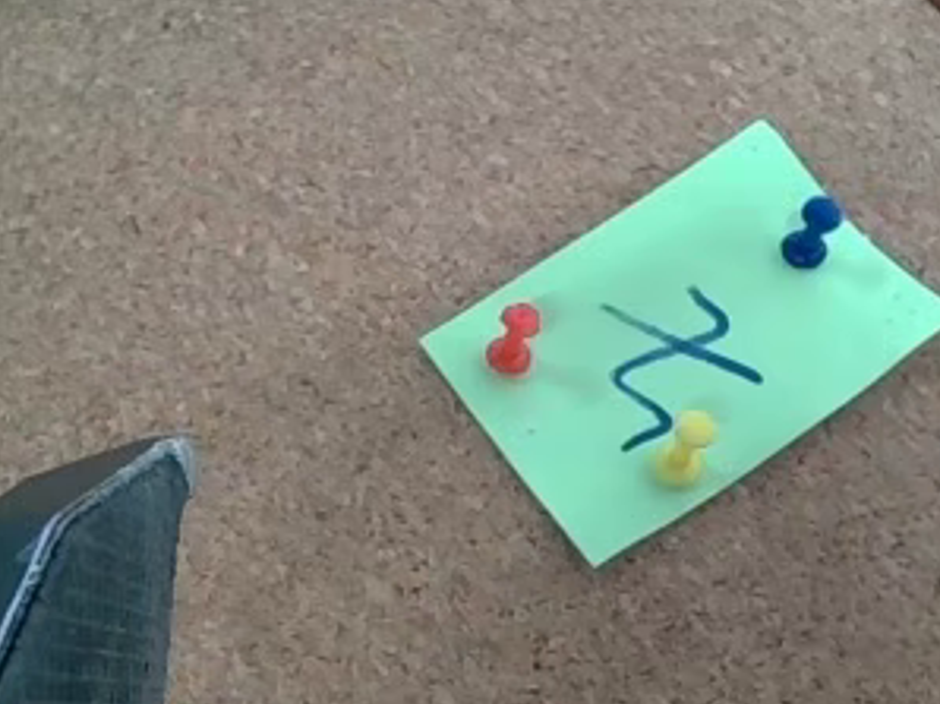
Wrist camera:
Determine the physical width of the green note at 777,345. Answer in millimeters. The green note at 777,345: about 50mm.
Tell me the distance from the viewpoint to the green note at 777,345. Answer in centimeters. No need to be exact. Depth: 21cm.
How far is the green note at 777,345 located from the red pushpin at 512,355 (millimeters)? They're about 45mm apart.
